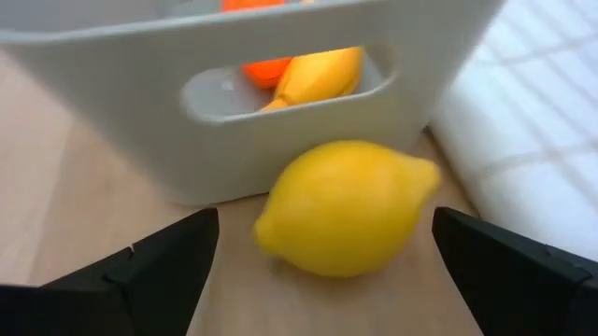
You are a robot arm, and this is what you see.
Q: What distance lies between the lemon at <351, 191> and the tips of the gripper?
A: The lemon at <351, 191> is 1.1 in away.
